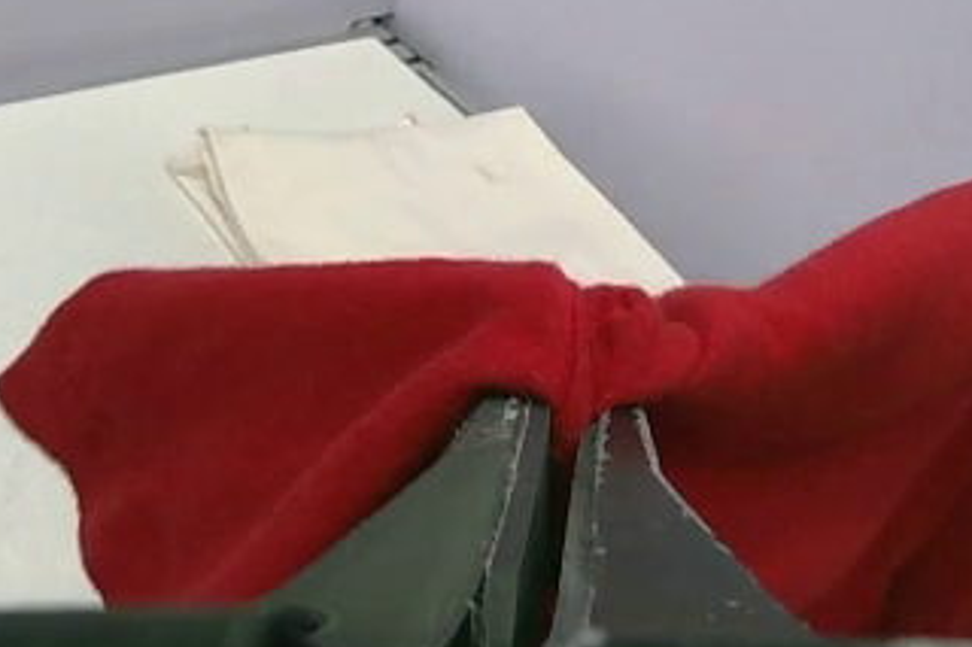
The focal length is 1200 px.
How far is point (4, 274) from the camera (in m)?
0.669
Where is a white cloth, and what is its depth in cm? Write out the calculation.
Position in the image: (481, 186)
Edges: (170, 172), (610, 201)
Span in pixels = √((610 − 170)² + (201 − 172)²) = 441 px
Physical span ≈ 31.2 cm
Distance from the camera = focal length × physical span ÷ span in pixels = 1200 × 31.2 ÷ 441 = 84.9 cm
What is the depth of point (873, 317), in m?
0.196
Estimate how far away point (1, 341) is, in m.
0.635
